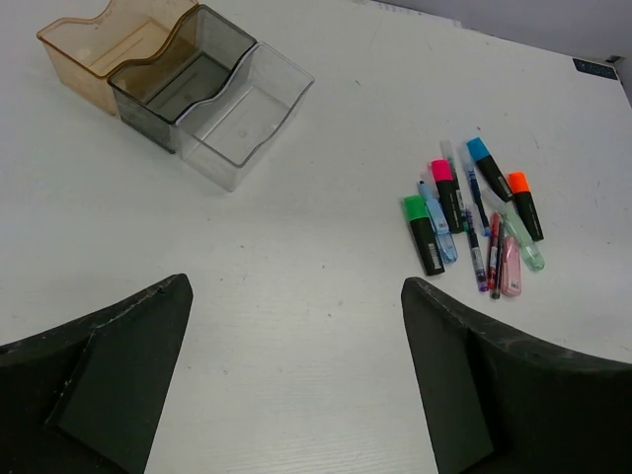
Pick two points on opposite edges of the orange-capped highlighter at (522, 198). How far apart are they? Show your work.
Real size ≈ 10.3 cm
Opposite edges: (515, 173), (535, 240)
Apparent size = √((535 - 515)² + (240 - 173)²) = 70 px
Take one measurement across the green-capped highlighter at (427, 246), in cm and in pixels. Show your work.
Real size ≈ 10.3 cm
Opposite edges: (411, 196), (436, 274)
Apparent size = √((436 - 411)² + (274 - 196)²) = 82 px
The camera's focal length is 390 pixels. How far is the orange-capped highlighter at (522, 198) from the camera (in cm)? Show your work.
Depth = focal length × real size / apparent size = 390 × 10.3 / 70 = 57.4 cm
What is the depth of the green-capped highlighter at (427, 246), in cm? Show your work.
Depth = focal length × real size / apparent size = 390 × 10.3 / 82 = 49.0 cm
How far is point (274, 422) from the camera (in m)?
0.375
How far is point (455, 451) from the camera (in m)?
0.096
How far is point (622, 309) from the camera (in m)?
0.554
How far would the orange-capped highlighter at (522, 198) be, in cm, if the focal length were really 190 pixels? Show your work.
Depth = focal length × real size / apparent size = 190 × 10.3 / 70 = 28.0 cm
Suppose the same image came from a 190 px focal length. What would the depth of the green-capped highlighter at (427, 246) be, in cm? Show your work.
Depth = focal length × real size / apparent size = 190 × 10.3 / 82 = 23.9 cm
